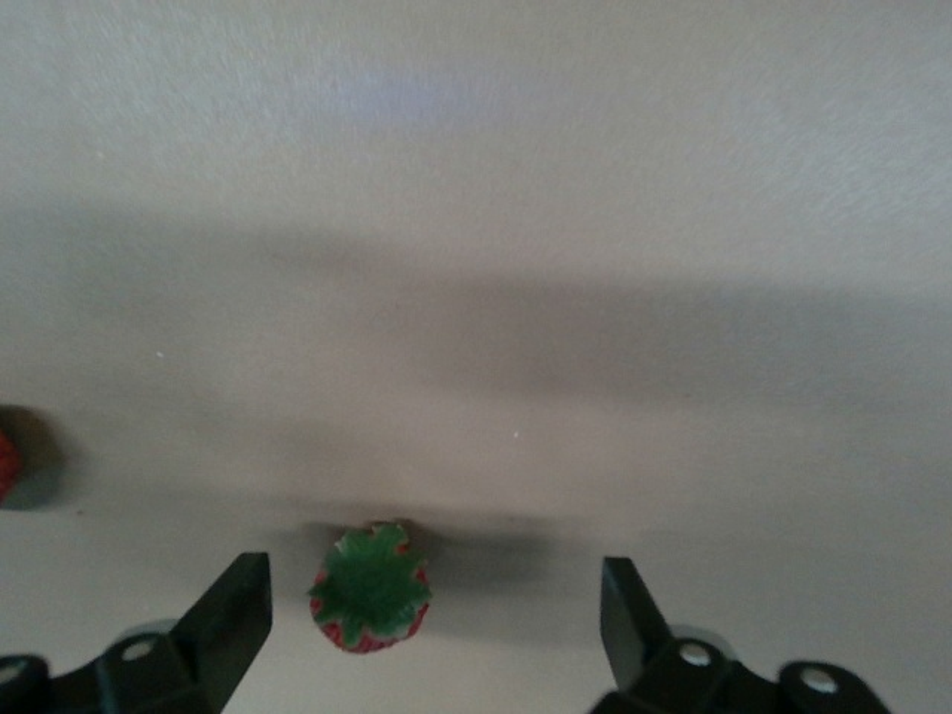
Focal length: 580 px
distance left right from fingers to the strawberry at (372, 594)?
Left by 1.8 centimeters

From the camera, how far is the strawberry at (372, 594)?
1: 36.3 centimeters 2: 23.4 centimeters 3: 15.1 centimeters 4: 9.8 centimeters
3: 15.1 centimeters

